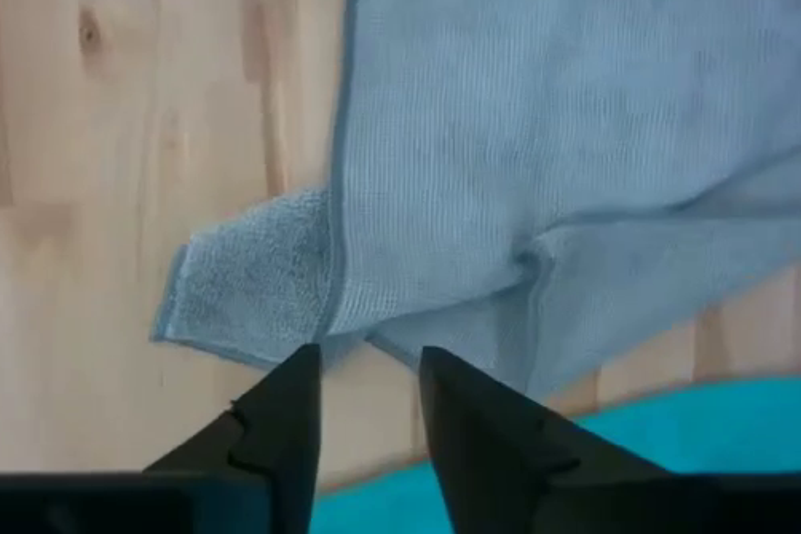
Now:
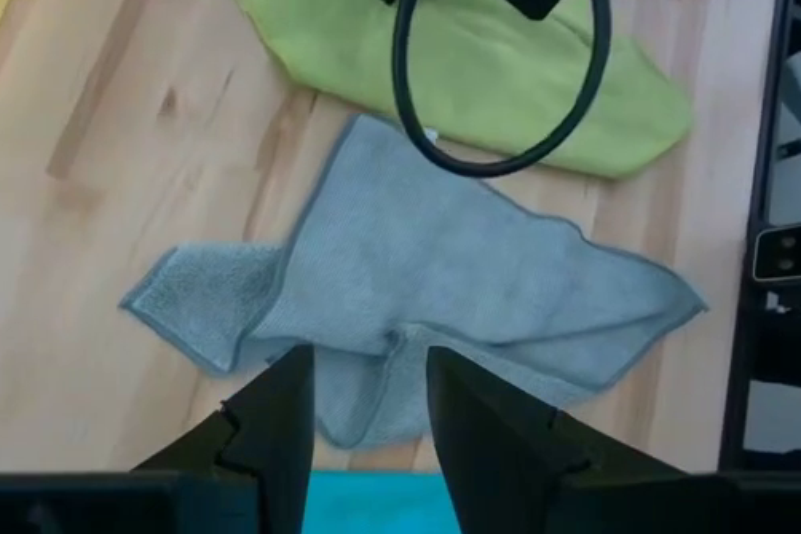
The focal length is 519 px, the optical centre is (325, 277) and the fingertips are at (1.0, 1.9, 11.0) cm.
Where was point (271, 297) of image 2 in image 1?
[336, 266]
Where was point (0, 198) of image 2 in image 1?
out of view
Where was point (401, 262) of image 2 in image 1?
[505, 139]
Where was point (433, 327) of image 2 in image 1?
[581, 220]
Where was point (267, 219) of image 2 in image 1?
[292, 149]
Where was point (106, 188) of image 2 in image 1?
[69, 196]
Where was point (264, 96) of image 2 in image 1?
out of view
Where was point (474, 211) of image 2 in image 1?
[600, 6]
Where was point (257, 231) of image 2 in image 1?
[286, 173]
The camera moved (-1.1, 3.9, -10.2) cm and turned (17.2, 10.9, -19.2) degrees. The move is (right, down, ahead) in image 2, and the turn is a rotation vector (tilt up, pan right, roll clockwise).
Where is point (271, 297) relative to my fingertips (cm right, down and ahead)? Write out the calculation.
Match in image 1: (336, 266)
Lens distortion: small
With the camera's turn undone = (336, 266) rotated by (-17.2, -10.9, 19.2) degrees = (212, 411)
Parallax in y = 411 - 297 = 114 px
Pixels from centre = 411 - 277 = 134 px
Depth = (focal length * move down - pixels from centre * move ahead) / parallax = (519 * 3.9 - 134 * (-10.2)) / 114 = (2024.1 - (-1366.8)) / 114 = 3390.9 / 114 = 29.7 cm
Right of the camera = (x - centre x) * depth / focal length = (271 - 325) * 29.7 / 519 = -3.1 cm
Down from the camera = (y - centre y) * depth / focal length = (297 - 277) * 29.7 / 519 = 1.1 cm
From the fingertips = (right, down, depth) - fingertips = (-3.1, 1.1, 29.7) - (1.0, 1.9, 11.0) = (-4.1, -0.8, 18.7) cm
Between the fingers? no
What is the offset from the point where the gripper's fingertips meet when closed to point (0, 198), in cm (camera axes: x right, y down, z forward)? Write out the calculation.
Match in image 1: out of view, so can't triangulate
Depth ≈ 28.2 cm
Right of the camera ≈ -17.9 cm
Down from the camera ≈ -4.4 cm
From the fingertips = (right, down, depth) - fingertips = (-17.9, -4.4, 28.2) - (1.0, 1.9, 11.0) = (-18.9, -6.3, 17.2) cm
Between the fingers? no
